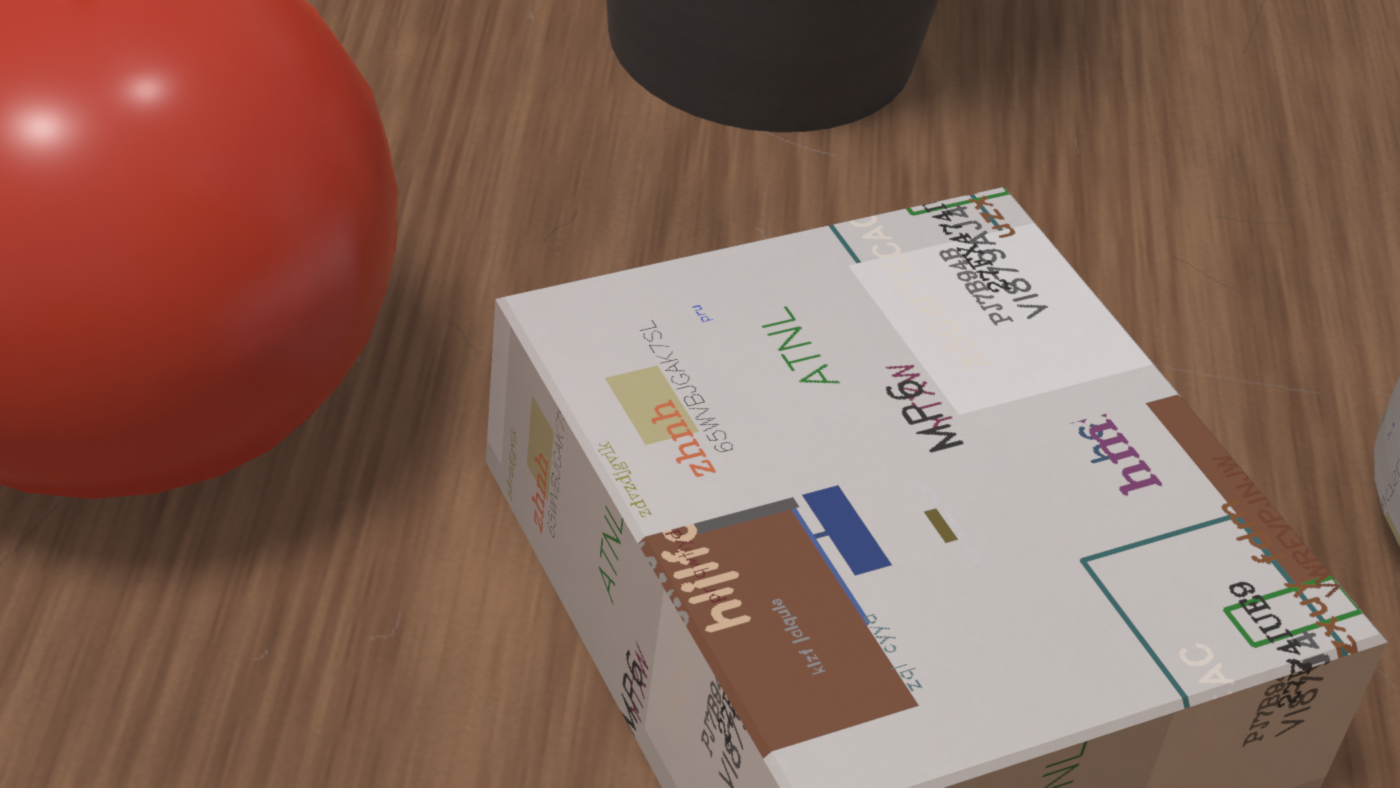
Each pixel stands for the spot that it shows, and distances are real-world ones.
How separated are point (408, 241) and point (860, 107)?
7.5cm

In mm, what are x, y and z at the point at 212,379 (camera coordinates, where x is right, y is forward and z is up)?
(-53, 256, 2)

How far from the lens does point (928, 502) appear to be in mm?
260

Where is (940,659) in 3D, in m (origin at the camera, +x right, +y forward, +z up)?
(0.025, 0.243, -0.027)

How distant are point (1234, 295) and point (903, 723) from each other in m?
0.12

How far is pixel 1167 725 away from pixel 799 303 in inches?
2.75

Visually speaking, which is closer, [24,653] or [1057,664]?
[1057,664]

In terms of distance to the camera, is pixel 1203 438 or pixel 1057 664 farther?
pixel 1203 438

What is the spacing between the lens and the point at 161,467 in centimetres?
26.3

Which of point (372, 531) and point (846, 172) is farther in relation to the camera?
point (846, 172)

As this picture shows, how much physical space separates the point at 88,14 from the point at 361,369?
0.07m

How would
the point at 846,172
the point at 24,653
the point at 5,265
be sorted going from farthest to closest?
the point at 846,172 → the point at 24,653 → the point at 5,265

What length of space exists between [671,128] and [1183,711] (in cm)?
14.3

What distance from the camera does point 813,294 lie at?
28.4cm

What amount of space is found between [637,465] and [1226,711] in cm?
6.8

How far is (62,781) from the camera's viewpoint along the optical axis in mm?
256

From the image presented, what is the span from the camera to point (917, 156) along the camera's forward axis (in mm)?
355

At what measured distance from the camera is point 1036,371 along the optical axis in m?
0.28

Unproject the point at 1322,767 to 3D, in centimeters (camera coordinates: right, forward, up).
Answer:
(7.1, 26.7, -4.2)

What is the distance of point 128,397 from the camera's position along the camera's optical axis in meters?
0.25

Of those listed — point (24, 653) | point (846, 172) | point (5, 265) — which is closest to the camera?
point (5, 265)

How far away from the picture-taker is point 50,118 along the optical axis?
245 millimetres

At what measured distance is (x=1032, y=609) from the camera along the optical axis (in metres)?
0.25
